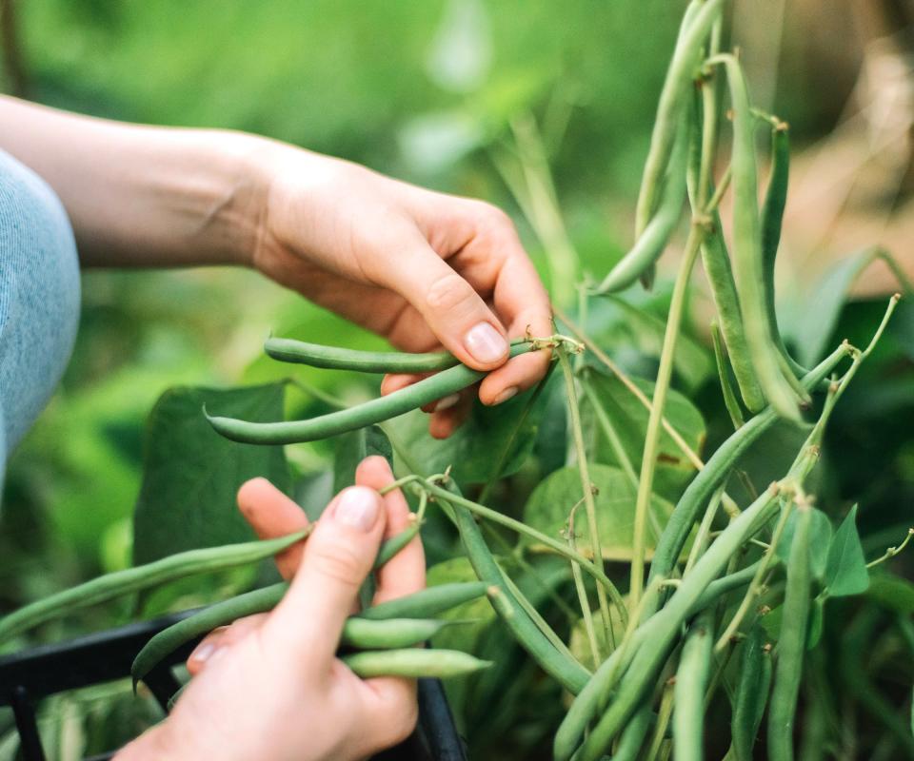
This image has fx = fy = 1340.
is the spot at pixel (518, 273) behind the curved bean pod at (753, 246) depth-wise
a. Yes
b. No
a

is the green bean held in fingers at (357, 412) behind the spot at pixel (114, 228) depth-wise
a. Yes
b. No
b

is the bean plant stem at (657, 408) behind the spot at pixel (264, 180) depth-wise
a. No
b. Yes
a

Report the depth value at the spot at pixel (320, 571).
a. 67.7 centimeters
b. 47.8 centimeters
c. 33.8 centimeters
b

